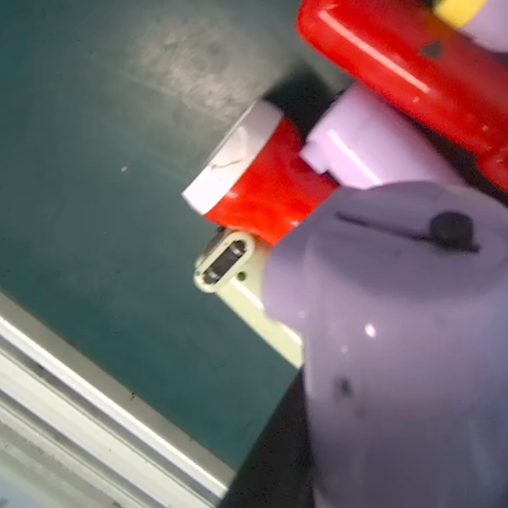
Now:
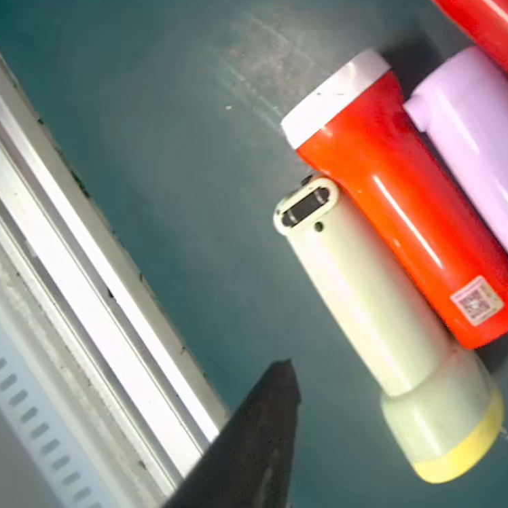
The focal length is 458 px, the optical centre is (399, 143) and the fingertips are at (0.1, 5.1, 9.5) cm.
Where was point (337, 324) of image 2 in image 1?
[279, 353]
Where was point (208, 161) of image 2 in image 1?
[114, 223]
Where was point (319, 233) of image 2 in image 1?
[243, 282]
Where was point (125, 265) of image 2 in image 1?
[50, 336]
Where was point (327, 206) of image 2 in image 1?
[245, 256]
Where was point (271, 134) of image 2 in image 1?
[176, 186]
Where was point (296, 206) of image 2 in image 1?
[215, 263]
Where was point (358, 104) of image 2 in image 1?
[257, 162]
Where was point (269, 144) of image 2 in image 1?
[175, 195]
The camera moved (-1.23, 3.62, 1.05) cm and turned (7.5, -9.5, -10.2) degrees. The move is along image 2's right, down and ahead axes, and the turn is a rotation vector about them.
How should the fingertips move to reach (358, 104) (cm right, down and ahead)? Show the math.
Match in image 1: (257, 162)
Lens distortion: small
Corrected for the turn = (257, 162) rotated by (-7.5, 9.5, 10.2) degrees = (329, 202)
Disparity in y = 202 − 104 = 98 px
Pixels from centre = 202 − 143 = 59 px
Depth = (focal length × move down − pixels from centre × move ahead) ÷ disparity = (458 × 3.62 − 59 × 1.05) ÷ 98 = (1657.96 − 61.95) ÷ 98 = 1596.01 ÷ 98 = 16.3 cm
Right of the camera = (x − centre x) × depth ÷ focal length = (358 − 399) × 16.3 ÷ 458 = -1.5 cm
Down from the camera = (y − centre y) × depth ÷ focal length = (104 − 143) × 16.3 ÷ 458 = -1.4 cm
Offset = (right, down, depth) − fingertips = (-1.5, -1.4, 16.3) − (0.1, 5.1, 9.5) = (-1.6, -6.5, 6.8) cm
Between the fingers? no
